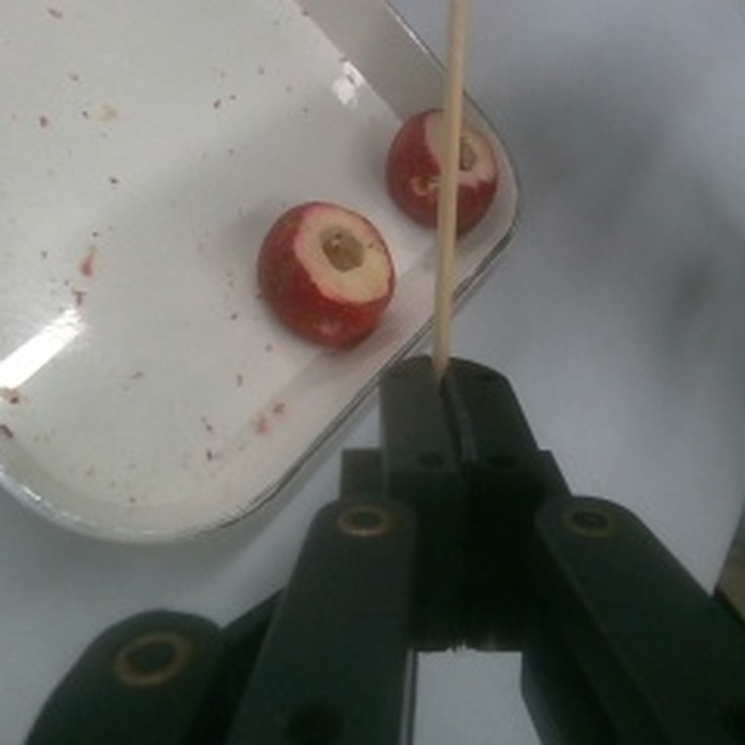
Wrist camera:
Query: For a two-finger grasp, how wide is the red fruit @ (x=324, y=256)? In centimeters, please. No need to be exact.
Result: 3 cm
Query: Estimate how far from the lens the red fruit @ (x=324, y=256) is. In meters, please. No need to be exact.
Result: 0.14 m
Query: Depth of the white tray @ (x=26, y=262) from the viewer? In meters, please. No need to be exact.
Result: 0.12 m
